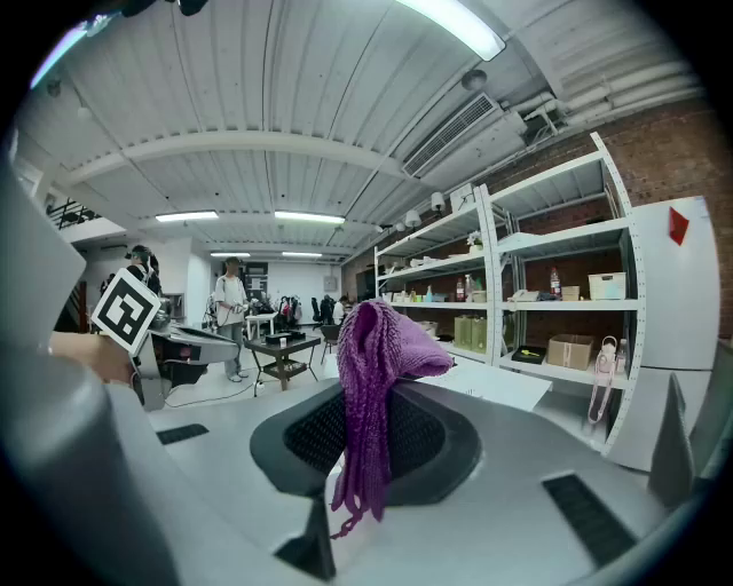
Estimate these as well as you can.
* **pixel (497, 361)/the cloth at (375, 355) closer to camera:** cloth at (375, 355)
